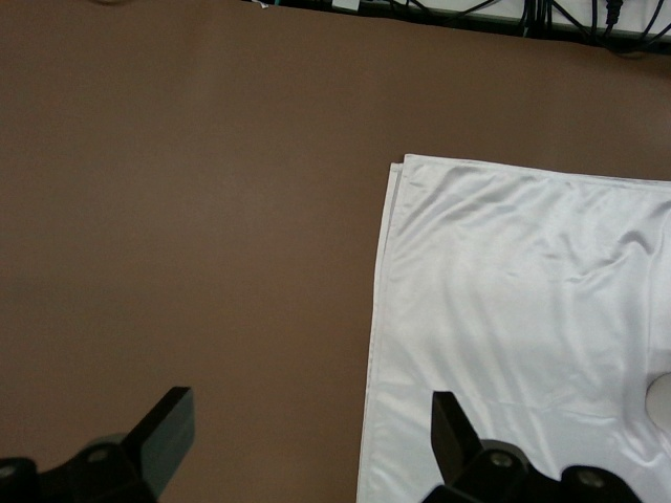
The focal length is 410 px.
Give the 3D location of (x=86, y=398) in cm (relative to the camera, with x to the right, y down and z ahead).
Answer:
(-38.6, 21.9, 61.7)

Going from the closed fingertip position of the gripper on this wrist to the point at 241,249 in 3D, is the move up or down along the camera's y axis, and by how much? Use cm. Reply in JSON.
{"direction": "up", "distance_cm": 7.1}

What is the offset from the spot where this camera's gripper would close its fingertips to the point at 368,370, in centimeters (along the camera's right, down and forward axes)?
(5.5, 10.8, 43.9)

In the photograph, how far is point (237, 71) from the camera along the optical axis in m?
0.599

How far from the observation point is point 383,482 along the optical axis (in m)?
0.608

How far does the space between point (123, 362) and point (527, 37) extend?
0.775 meters

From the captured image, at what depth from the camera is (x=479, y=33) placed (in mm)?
584

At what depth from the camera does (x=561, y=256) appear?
1.926 ft

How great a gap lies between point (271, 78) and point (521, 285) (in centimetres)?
47.8

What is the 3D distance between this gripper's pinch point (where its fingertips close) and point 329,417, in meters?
0.479

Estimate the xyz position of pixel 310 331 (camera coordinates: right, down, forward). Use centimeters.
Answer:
(-4.1, 11.3, 60.6)

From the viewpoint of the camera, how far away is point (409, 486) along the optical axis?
0.607 metres

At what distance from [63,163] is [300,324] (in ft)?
1.422

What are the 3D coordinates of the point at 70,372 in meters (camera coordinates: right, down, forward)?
(-0.410, 0.179, 0.617)

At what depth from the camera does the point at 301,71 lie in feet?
1.952

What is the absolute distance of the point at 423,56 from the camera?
58.8 centimetres

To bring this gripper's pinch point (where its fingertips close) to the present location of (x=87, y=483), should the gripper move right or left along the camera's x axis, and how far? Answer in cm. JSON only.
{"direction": "left", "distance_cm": 4.8}

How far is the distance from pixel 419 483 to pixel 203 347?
1.259 ft

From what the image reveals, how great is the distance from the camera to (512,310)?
59.3 cm

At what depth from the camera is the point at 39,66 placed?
1.992ft

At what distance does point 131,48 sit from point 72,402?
545 mm

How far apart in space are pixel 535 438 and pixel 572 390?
0.090 m
